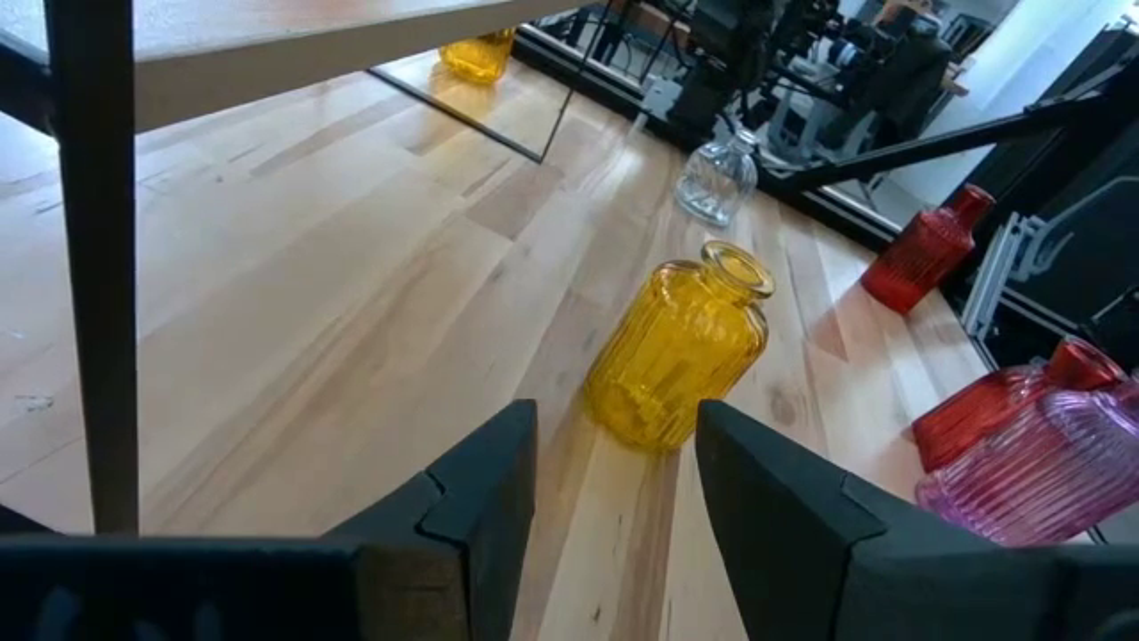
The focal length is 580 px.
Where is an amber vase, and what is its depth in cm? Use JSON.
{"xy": [686, 344], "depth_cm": 24.9}
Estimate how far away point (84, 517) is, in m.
0.164
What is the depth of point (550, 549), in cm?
21.9
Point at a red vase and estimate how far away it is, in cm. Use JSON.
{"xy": [931, 246], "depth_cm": 53.8}
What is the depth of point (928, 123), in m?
2.691
